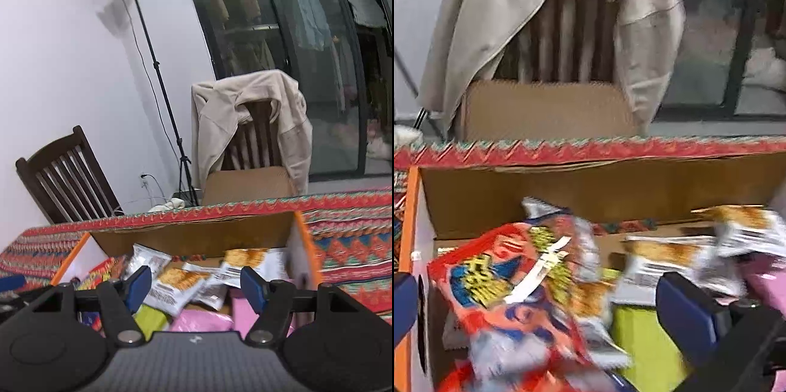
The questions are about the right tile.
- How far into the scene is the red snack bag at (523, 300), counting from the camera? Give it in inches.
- 9.9 in
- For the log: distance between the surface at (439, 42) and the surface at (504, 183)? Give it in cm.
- 83.3 cm
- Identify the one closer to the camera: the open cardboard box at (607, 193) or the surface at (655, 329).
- the surface at (655, 329)
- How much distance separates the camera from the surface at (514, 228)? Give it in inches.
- 12.3 in
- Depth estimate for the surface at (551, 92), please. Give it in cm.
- 109.3 cm
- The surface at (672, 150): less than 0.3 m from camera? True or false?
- false
